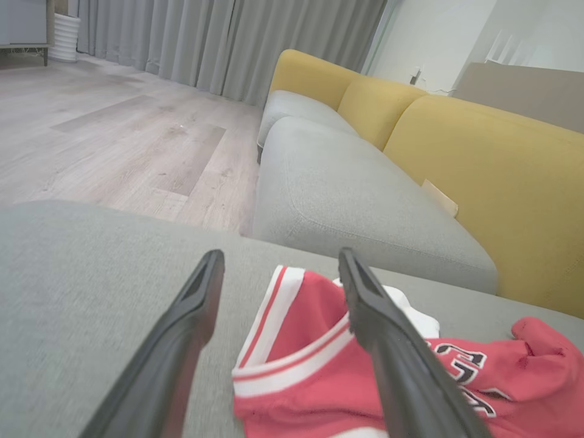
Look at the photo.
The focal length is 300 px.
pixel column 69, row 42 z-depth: 2469 mm
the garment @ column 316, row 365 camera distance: 211 mm
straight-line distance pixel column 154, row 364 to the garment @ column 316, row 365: 173 mm
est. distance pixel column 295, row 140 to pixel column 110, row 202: 680 mm
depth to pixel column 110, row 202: 984 mm
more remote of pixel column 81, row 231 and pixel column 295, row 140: Pixel column 295, row 140
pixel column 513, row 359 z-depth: 282 mm
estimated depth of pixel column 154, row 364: 62 mm
